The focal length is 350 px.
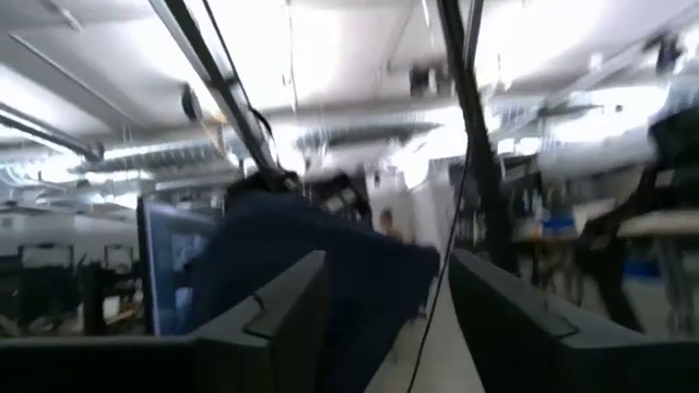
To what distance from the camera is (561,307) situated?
0.223 feet

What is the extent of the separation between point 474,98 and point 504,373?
0.72 m

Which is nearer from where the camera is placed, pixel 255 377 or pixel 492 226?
pixel 255 377

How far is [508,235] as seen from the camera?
67.2 cm

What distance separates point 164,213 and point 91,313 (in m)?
0.32

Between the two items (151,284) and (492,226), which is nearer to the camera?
(492,226)

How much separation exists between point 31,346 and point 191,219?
127.7cm

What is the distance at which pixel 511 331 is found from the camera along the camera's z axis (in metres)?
0.07

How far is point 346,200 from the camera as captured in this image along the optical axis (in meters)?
0.39

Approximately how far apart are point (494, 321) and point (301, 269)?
0.05m

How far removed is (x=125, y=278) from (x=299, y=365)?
1.23m

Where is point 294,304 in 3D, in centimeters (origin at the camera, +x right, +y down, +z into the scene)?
(-1.2, 2.1, 7.1)

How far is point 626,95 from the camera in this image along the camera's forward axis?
4802 millimetres

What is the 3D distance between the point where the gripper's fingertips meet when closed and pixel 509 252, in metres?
0.63

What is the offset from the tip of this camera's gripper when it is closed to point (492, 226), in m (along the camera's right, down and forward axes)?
(0.260, 0.032, 0.573)

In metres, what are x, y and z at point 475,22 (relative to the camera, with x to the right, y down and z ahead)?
(0.251, -0.361, 0.713)

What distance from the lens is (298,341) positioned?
7.4cm

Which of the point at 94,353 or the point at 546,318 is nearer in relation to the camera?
the point at 94,353

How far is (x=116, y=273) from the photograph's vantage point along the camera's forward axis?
1.05m

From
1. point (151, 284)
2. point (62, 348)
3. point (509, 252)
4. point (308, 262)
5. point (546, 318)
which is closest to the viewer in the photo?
point (62, 348)

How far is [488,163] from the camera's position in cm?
69.4

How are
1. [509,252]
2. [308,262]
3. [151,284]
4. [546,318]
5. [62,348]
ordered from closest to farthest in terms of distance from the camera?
[62,348] → [546,318] → [308,262] → [509,252] → [151,284]

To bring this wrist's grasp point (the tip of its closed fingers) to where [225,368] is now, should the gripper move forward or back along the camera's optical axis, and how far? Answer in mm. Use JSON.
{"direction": "back", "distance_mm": 67}

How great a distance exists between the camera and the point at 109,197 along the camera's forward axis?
4920 mm

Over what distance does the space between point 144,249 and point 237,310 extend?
966 mm

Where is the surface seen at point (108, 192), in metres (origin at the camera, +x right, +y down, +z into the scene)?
(-3.432, -0.105, 4.936)

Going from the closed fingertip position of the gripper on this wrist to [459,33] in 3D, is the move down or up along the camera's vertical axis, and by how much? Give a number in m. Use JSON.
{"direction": "up", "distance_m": 0.372}
